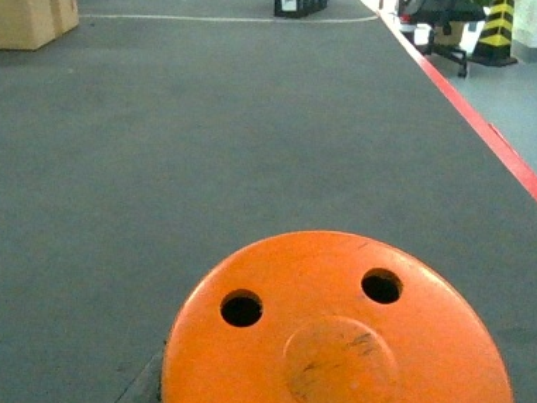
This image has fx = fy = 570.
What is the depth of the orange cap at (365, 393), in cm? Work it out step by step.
Actual size ≈ 4.5 cm
Edge pixels: (162, 393), (510, 393)
Size in pixels = 510 − 162 = 348 px
Distance from the camera = focal length × actual size ÷ size in pixels = 570 × 4.5 ÷ 348 = 7.4 cm
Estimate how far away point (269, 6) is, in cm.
159.2
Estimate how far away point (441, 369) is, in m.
0.072
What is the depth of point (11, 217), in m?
0.562
